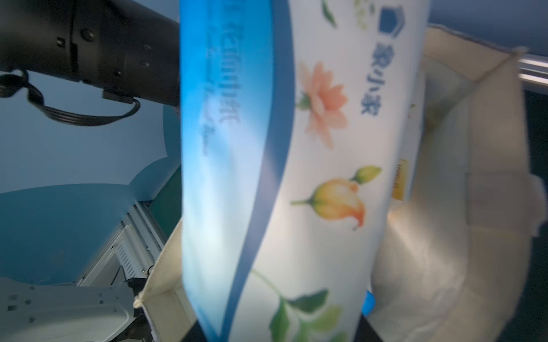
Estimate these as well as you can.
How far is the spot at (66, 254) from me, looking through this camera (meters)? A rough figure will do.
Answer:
I'd estimate 0.54 metres.
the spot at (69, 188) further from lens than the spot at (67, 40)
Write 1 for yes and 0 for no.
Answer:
1
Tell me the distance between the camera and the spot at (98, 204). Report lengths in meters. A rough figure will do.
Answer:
Its depth is about 0.53 metres.
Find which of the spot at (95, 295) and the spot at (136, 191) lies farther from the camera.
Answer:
The spot at (136, 191) lies farther out.
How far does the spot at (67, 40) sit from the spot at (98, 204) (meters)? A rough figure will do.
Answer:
About 0.60 metres.
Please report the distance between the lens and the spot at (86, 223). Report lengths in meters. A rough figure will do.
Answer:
It's about 0.54 metres away.
